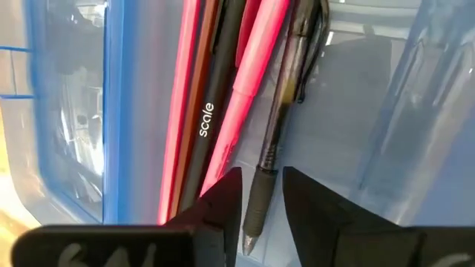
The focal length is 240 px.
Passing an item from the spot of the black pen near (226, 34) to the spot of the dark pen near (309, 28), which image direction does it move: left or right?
right
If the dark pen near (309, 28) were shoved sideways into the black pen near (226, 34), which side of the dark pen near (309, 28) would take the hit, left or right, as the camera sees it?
left
